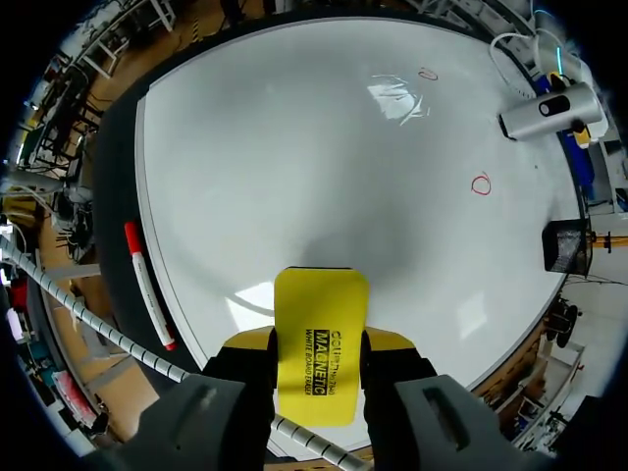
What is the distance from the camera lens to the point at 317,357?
95mm

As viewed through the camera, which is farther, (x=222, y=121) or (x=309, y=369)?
(x=222, y=121)

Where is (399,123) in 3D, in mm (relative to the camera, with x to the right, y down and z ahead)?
(82, -119, 174)

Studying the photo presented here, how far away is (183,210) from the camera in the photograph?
0.16 meters

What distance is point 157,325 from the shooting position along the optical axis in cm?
15.6

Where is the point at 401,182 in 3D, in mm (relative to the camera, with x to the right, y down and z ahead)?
(75, -53, 173)

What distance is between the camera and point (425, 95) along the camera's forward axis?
17.7 cm

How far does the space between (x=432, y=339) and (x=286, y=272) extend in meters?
0.17

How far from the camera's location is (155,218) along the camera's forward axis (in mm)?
163

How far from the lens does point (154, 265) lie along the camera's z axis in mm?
162

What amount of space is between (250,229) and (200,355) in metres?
0.14

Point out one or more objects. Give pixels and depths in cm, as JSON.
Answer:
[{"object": "eraser", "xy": [319, 343], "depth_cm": 9.6}]

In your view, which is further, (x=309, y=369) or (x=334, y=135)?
(x=334, y=135)

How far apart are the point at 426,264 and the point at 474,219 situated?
0.08 metres

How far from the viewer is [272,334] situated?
96 mm

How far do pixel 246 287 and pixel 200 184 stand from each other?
4.08 inches

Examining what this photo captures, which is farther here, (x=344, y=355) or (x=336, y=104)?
(x=336, y=104)

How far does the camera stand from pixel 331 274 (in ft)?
0.33
